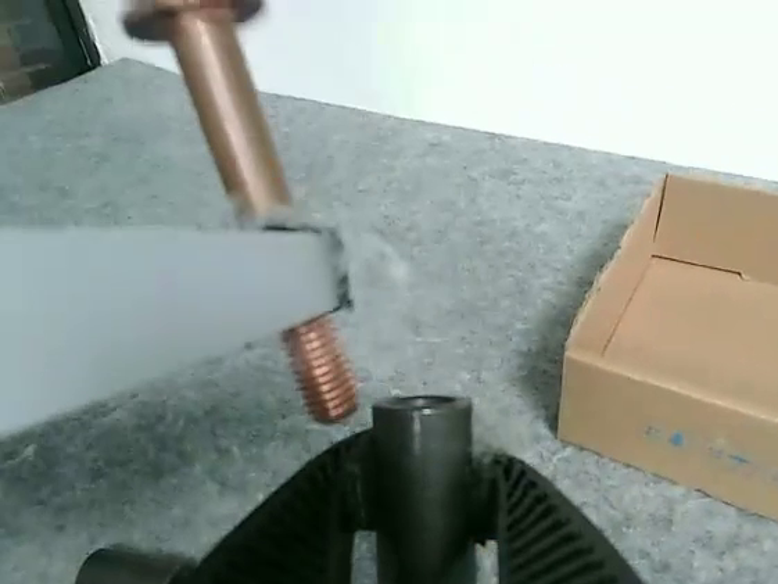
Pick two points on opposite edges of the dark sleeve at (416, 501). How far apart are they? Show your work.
True size ≈ 1.7 cm
Edge pixels: (378, 502), (472, 500)
Size in the image = √((472 − 378)² + (502 − 500)²) = 94 px
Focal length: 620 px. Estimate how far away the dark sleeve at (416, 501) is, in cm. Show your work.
Distance from the camera = focal length × true size ÷ size in the image = 620 × 1.7 ÷ 94 = 11.2 cm
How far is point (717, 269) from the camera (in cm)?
34.9
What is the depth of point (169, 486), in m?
0.258
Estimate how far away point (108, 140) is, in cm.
52.1
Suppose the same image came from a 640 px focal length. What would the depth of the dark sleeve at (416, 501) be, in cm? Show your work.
Distance from the camera = focal length × true size ÷ size in the image = 640 × 1.7 ÷ 94 = 11.6 cm
